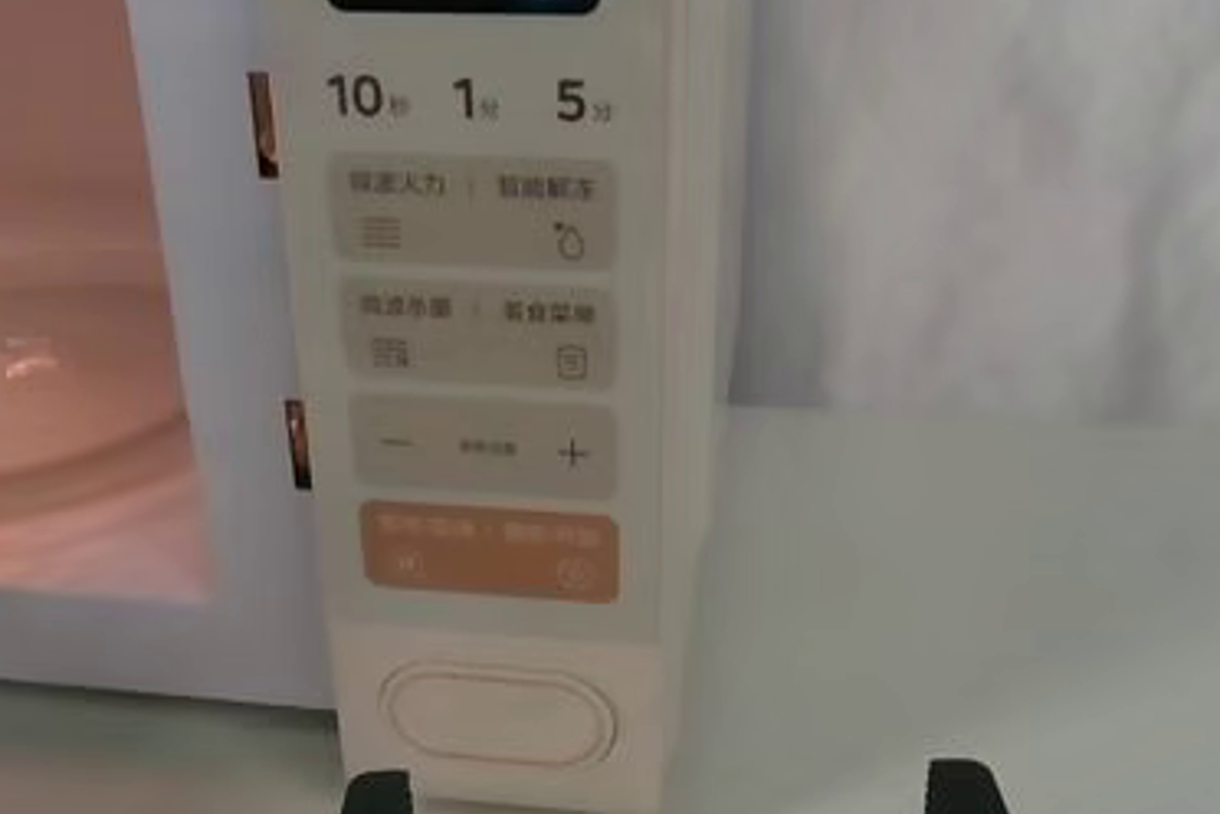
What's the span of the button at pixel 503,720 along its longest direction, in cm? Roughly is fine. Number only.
6
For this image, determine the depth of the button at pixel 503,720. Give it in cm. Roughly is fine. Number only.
31
